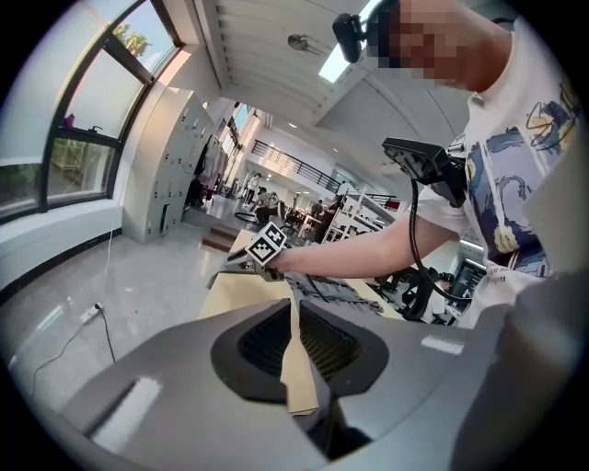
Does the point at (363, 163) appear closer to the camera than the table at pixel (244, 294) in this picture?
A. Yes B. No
B

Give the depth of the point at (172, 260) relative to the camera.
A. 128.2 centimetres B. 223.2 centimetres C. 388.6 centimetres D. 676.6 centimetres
A

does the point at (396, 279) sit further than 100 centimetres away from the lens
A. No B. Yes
B

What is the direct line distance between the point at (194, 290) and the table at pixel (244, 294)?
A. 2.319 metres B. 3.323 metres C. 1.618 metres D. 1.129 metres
D

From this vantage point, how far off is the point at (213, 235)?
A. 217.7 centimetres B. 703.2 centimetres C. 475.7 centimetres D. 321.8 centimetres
A

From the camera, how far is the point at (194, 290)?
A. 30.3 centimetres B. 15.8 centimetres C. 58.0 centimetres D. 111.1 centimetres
D

